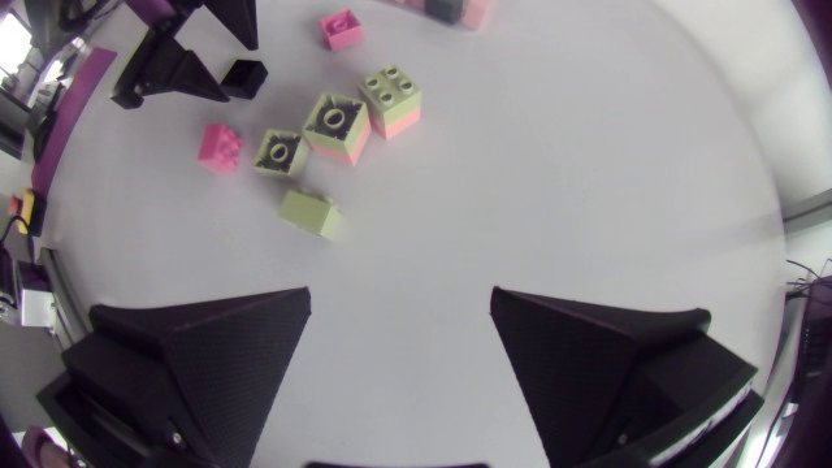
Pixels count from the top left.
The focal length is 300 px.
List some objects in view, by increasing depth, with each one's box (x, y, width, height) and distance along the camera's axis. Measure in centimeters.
light green toy brick: [280, 190, 61, 49]; 17.3 cm
light green toy brick: [358, 65, 64, 61]; 17.8 cm
light green toy brick: [303, 92, 66, 63]; 18.0 cm
pink toy brick: [198, 124, 44, 50]; 18.8 cm
light green toy brick: [254, 130, 55, 49]; 19.7 cm
black toy brick: [221, 60, 47, 40]; 20.7 cm
pink toy brick: [370, 107, 51, 32]; 21.0 cm
pink toy brick: [318, 10, 45, 41]; 22.1 cm

